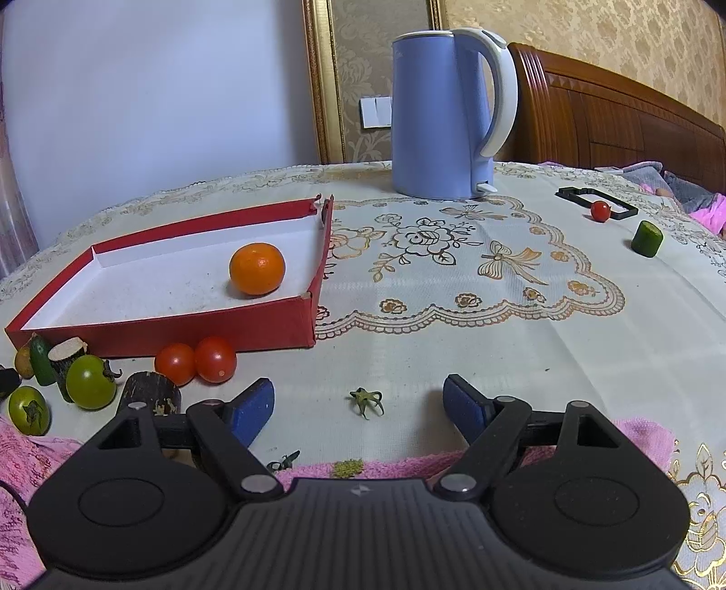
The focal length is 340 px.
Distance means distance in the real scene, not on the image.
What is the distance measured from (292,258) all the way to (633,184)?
2.349 feet

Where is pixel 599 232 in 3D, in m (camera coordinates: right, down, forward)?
(0.271, -0.081, 0.307)

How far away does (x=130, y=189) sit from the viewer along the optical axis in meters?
0.893

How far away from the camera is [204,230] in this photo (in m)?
0.338

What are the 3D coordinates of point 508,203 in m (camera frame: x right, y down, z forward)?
(0.191, -0.128, 0.391)

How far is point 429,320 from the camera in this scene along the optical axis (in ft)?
0.692

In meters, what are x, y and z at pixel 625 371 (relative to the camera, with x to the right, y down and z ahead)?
(0.155, 0.039, 0.149)

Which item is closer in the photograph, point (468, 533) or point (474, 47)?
point (468, 533)

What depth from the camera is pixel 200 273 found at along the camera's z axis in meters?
0.292

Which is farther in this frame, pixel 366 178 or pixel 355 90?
pixel 355 90

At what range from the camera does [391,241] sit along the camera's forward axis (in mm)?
313

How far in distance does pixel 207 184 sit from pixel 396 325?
2.081ft

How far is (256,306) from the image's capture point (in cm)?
17.9

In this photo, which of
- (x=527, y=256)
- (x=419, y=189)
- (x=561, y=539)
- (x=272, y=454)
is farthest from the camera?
(x=419, y=189)

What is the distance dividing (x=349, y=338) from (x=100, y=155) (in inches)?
46.35

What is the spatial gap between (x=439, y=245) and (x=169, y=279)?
256 millimetres

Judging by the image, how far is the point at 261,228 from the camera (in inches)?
13.38

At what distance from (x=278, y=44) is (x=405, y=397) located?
3.377 feet

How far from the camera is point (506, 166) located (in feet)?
1.891

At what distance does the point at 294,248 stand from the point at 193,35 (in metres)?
0.951

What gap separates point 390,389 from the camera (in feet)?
0.544

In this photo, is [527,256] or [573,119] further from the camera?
[573,119]

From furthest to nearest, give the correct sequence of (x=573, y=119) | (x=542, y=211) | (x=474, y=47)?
1. (x=573, y=119)
2. (x=542, y=211)
3. (x=474, y=47)
